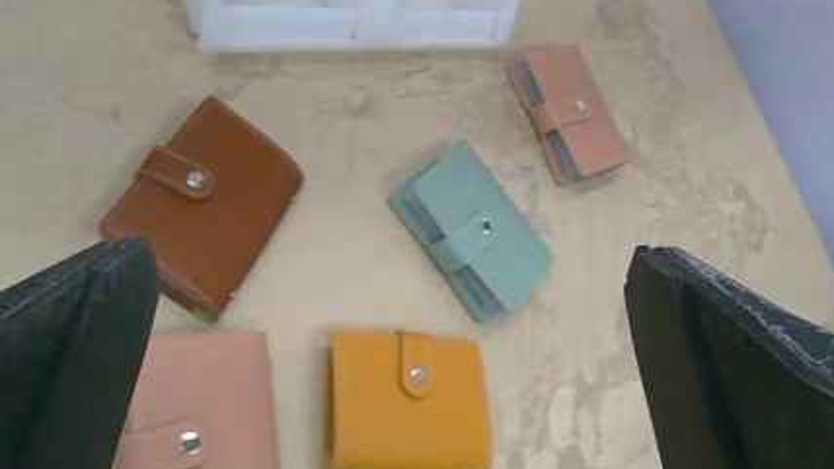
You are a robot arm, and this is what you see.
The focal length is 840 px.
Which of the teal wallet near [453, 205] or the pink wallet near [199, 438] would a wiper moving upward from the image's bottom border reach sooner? The pink wallet
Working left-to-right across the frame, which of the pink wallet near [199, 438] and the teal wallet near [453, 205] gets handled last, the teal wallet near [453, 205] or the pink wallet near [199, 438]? The teal wallet
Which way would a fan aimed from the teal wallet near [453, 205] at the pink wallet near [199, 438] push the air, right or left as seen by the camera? Left
